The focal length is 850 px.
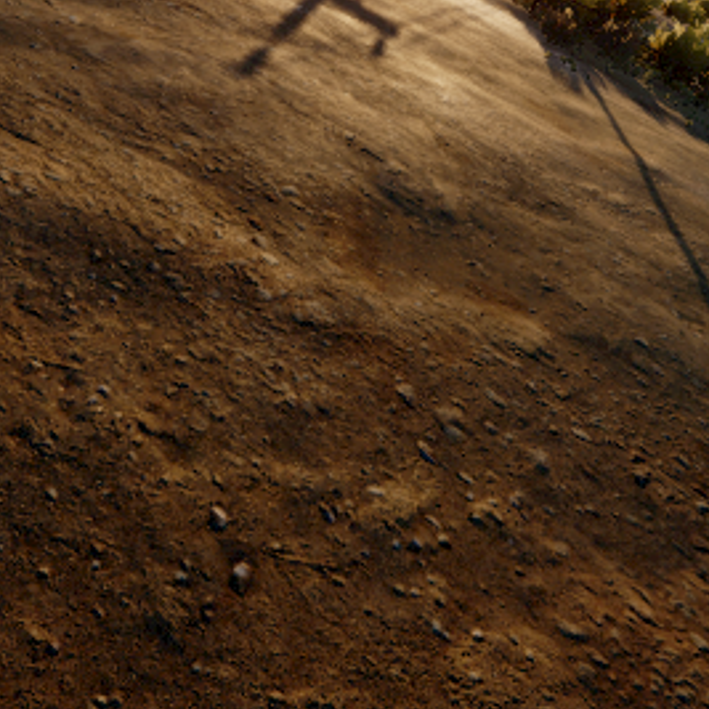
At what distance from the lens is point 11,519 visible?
3243mm

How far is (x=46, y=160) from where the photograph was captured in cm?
504

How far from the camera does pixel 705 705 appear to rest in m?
4.23

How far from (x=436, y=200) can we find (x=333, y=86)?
6.91ft

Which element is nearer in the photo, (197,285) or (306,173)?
(197,285)

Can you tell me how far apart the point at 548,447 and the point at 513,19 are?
16.4 meters

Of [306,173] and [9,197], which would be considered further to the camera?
[306,173]

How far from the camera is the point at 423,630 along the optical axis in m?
3.82

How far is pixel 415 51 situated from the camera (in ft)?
38.9

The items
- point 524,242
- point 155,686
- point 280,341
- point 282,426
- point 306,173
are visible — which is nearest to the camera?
point 155,686

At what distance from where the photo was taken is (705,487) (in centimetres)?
589

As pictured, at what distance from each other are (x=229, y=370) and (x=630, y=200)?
24.8 ft

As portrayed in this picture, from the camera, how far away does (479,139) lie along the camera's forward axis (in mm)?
9593

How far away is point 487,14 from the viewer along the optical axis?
1808 cm

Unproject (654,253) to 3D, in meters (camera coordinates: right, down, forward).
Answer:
(3.25, -1.15, 9.18)

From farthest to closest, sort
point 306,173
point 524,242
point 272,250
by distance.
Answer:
1. point 524,242
2. point 306,173
3. point 272,250

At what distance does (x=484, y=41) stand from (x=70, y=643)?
14259 millimetres

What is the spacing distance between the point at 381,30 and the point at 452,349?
785 centimetres

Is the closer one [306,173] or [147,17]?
[306,173]

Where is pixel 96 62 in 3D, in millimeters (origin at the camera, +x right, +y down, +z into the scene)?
(-2067, -2363, 6500)

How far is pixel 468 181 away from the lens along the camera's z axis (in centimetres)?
841

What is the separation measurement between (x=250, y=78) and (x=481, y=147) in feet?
9.72

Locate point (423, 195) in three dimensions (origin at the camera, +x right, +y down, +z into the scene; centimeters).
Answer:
(63, -147, 754)
